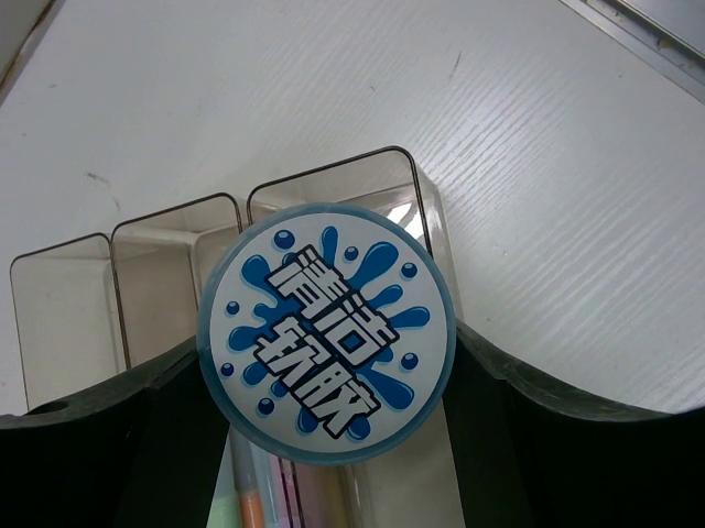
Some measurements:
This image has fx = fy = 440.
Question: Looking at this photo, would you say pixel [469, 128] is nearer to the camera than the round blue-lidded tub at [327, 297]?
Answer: no

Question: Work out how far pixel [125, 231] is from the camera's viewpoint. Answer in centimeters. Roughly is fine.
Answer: 22

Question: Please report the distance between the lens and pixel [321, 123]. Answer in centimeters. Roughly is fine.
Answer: 25

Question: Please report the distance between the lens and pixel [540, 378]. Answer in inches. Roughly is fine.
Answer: 3

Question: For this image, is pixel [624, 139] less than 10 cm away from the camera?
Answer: no

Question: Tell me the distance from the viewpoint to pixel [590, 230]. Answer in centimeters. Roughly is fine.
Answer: 20

